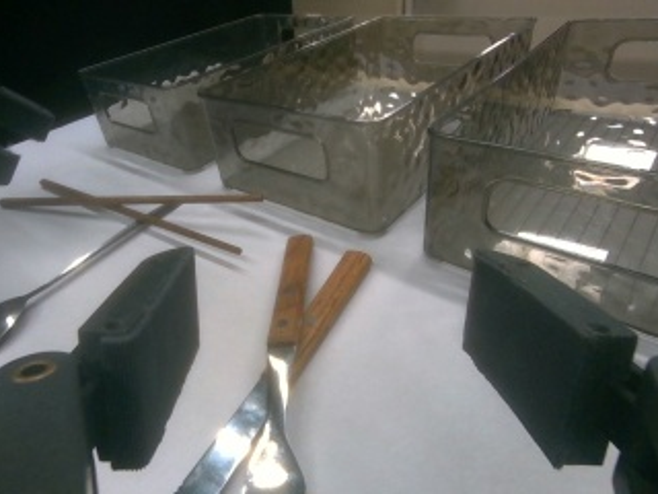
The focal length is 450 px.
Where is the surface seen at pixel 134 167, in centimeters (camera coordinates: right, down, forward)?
(-18.2, -7.4, 40.4)

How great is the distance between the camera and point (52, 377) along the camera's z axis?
0.195 ft

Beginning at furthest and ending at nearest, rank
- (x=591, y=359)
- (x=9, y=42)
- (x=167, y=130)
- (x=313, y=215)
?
(x=9, y=42), (x=167, y=130), (x=313, y=215), (x=591, y=359)

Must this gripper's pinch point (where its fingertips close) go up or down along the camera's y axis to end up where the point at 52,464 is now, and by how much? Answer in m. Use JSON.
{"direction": "down", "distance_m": 0.017}

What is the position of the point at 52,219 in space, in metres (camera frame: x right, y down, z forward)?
(-0.220, -0.022, 0.337)

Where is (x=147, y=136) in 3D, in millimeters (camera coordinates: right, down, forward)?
(-166, -101, 395)

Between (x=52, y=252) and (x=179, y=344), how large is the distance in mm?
271

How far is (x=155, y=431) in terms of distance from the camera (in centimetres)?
7.4

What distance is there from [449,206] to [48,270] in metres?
0.256

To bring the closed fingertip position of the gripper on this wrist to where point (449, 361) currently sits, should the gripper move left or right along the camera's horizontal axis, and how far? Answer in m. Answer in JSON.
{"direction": "right", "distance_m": 0.055}

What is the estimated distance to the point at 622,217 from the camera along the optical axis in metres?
0.190

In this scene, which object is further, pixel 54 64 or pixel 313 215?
pixel 54 64

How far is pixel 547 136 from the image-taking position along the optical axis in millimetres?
386

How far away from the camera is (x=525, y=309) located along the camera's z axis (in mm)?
80

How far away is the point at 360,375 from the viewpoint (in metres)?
0.204

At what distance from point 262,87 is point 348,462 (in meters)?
0.302

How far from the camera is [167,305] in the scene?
79 millimetres

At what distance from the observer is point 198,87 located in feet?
1.174

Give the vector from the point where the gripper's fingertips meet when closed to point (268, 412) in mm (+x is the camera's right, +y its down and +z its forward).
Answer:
(-25, 62, 72)

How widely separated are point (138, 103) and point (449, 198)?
0.926 ft

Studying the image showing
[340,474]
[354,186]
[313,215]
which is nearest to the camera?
[340,474]

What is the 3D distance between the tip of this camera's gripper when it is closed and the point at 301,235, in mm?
166

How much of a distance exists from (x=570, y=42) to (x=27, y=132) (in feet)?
1.445

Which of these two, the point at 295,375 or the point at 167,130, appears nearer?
the point at 295,375

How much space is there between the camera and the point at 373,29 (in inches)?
18.69

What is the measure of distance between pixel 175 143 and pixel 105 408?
34.1 centimetres
